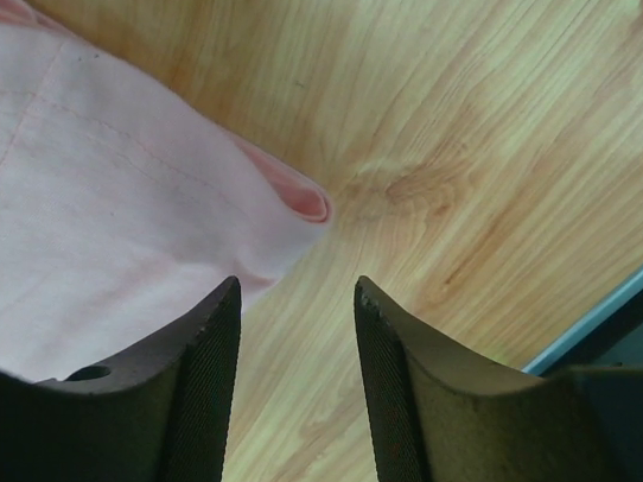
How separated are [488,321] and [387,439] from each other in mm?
113

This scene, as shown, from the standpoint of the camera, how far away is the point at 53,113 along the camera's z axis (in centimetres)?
11.1

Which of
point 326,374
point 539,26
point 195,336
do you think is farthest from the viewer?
point 326,374

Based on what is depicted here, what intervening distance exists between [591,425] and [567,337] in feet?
0.666

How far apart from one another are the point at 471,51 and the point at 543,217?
7.2 cm

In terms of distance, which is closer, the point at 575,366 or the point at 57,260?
the point at 57,260

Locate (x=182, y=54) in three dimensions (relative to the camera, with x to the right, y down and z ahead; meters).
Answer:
(-0.036, -0.048, 0.115)

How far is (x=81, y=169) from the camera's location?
122mm

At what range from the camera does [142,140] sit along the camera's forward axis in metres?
0.120

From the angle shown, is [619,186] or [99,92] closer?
[99,92]

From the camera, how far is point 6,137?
112mm

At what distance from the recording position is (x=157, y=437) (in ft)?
0.214

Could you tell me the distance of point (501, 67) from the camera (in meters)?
0.130

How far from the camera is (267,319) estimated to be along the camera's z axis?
0.588 ft

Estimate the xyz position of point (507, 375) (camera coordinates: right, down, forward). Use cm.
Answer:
(3.1, 2.2, 7.8)

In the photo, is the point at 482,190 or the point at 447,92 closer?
the point at 447,92

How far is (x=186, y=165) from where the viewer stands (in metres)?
0.127

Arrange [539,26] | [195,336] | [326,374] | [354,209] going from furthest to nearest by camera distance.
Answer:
[326,374] → [354,209] → [539,26] → [195,336]

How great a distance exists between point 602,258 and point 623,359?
6.5 cm

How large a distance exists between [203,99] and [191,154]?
0.051 feet

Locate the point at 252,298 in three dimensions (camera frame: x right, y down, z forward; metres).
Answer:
(-0.025, 0.021, 0.165)

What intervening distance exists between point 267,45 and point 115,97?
41 mm

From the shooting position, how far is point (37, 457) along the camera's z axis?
42 millimetres
